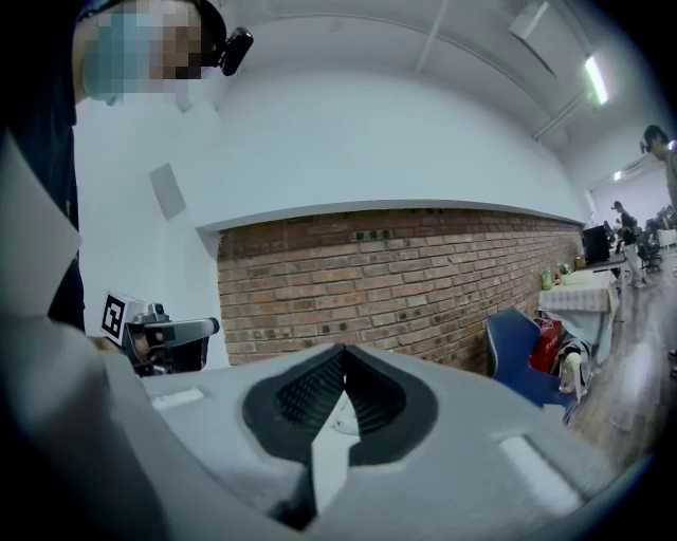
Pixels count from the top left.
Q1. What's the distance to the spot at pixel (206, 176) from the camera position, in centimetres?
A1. Approximately 61.3 centimetres.

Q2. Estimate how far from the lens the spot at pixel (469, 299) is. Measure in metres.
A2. Maybe 0.766 metres.

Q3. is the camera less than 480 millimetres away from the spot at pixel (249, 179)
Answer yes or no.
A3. no

